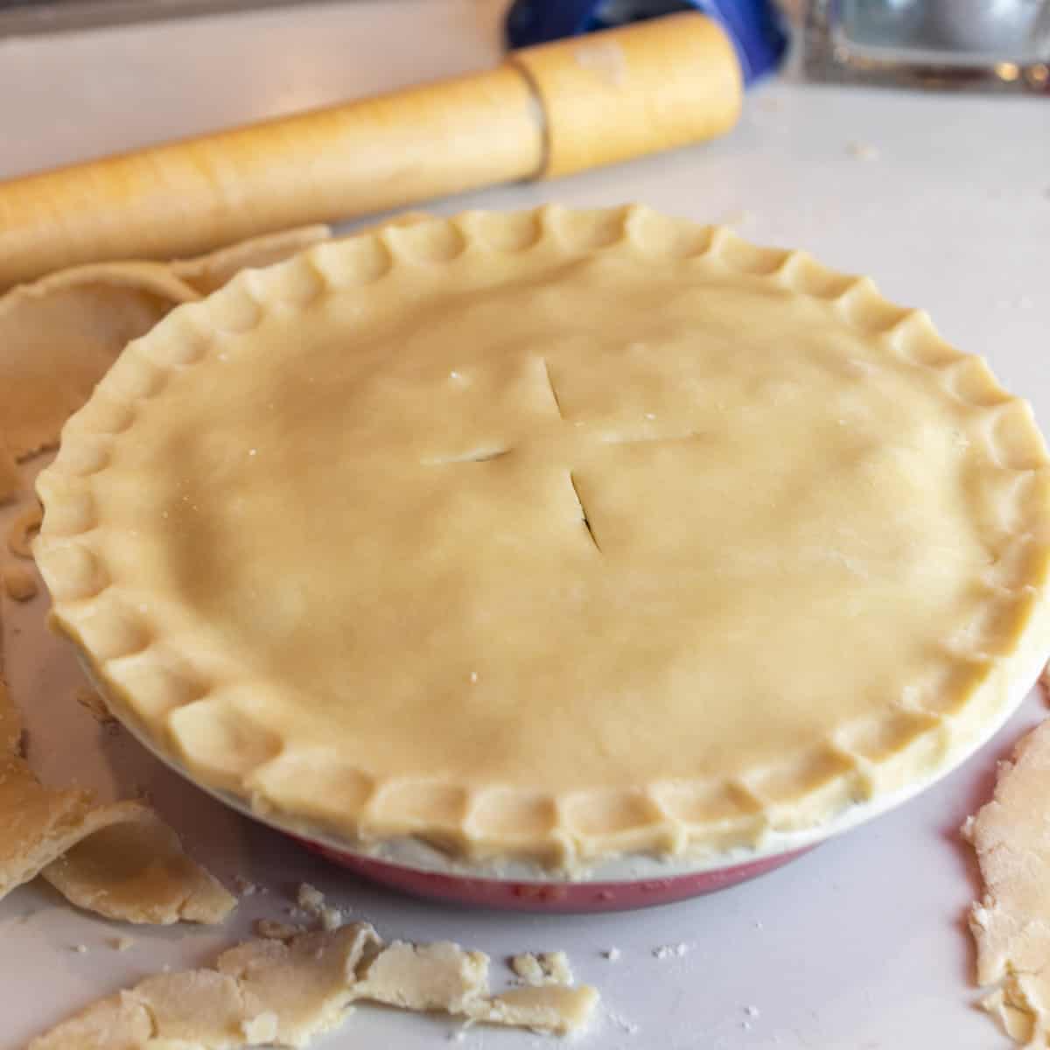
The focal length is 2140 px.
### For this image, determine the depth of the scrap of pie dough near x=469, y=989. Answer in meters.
about 0.548 meters

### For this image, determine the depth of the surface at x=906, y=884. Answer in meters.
about 0.584 meters

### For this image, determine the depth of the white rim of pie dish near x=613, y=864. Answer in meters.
about 0.514 meters

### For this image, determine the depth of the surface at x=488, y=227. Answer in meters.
about 0.718 meters

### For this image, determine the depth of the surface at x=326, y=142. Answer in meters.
about 0.818 meters

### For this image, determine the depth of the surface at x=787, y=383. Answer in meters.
about 0.630 meters

